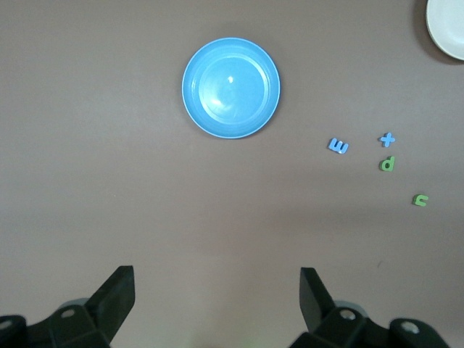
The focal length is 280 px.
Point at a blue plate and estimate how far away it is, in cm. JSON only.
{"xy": [230, 83], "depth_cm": 58.4}
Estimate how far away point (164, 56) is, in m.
0.587
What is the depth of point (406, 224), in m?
0.623
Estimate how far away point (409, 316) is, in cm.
65.3
